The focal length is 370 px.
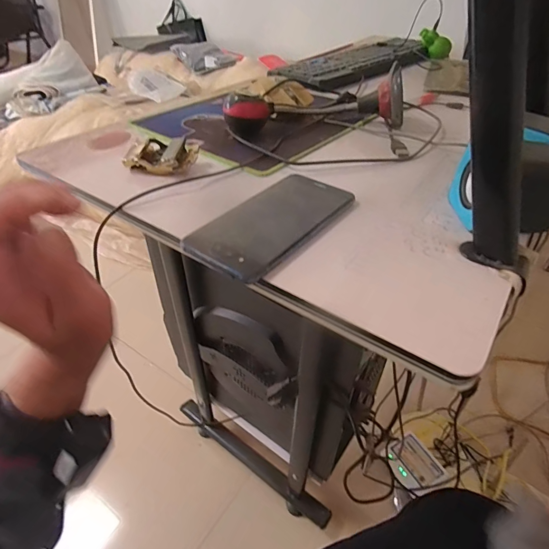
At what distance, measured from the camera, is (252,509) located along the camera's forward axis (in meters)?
0.767

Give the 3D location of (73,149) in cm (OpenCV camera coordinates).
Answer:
(-23.4, -14.5, 42.9)

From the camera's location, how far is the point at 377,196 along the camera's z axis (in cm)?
35.2

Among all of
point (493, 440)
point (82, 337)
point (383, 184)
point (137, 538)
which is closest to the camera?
point (82, 337)

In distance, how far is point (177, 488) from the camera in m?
0.809

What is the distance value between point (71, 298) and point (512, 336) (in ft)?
5.081

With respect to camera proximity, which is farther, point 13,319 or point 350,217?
point 350,217

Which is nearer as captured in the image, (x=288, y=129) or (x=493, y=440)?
(x=288, y=129)

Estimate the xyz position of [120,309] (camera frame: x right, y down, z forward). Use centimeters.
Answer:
(-53.4, 12.1, 128.1)

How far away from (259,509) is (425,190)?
2.371 feet

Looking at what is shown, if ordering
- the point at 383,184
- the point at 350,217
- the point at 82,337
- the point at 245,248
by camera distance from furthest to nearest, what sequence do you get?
the point at 383,184, the point at 350,217, the point at 245,248, the point at 82,337

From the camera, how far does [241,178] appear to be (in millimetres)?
385

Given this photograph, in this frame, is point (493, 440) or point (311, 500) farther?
point (493, 440)

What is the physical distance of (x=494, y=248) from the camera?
0.271 m

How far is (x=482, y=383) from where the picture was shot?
3.185 feet

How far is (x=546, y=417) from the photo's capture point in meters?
0.897

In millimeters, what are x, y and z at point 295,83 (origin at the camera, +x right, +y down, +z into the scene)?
(30, -270, 522)

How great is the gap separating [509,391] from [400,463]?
0.382 meters

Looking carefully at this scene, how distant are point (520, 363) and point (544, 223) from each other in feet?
2.883

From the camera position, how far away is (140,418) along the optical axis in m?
0.883

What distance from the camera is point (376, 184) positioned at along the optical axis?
1.224ft

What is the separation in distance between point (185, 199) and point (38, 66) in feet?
5.887

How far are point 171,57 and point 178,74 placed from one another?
12.8cm
